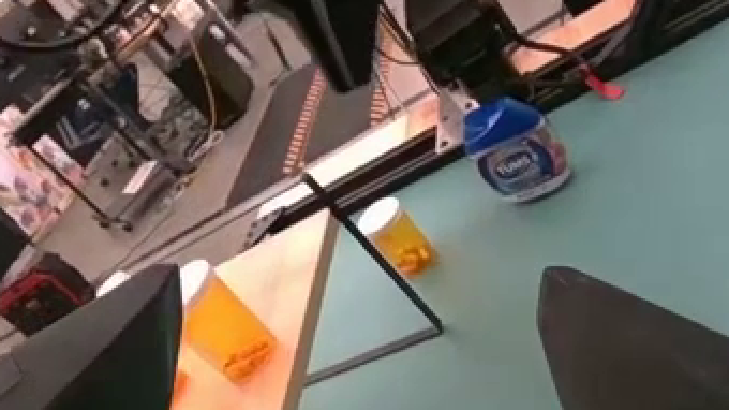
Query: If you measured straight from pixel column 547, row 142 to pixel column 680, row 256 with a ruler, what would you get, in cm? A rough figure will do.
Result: 15 cm
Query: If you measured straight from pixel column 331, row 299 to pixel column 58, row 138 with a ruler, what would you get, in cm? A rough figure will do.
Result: 382 cm
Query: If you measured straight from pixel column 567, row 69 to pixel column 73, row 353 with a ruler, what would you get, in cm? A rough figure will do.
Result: 70 cm
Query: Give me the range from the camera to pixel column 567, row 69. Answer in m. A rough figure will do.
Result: 0.72 m
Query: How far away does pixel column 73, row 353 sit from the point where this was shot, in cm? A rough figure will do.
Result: 7 cm
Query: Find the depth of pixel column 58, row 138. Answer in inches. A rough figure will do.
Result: 159 in
